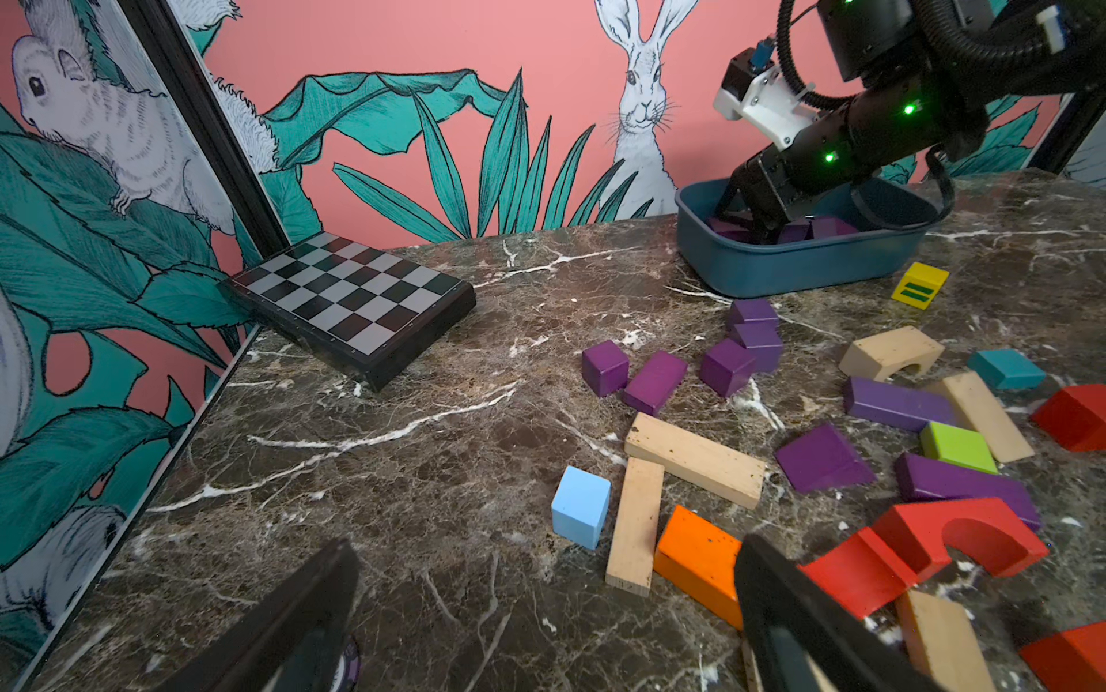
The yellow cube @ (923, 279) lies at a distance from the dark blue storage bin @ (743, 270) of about 168 millimeters.
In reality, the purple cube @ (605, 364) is 41 millimeters wide.
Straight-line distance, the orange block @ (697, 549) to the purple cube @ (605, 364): 142 millimeters.
